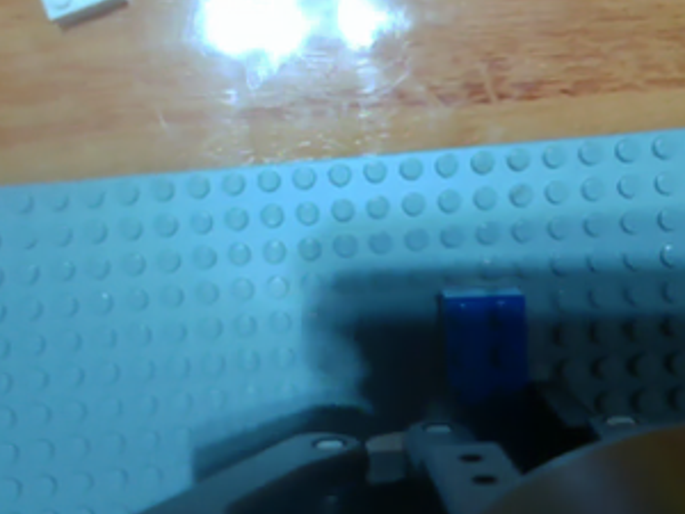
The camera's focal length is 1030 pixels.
Q: Would a 0.7cm gap between the fingers be too small for the small blue Lego block at [487, 330]? Answer in JSON.
A: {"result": true}
Q: Horizontal centring check: should the small blue Lego block at [487, 330] move left or right, with the camera held still? Answer in JSON.
A: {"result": "left"}
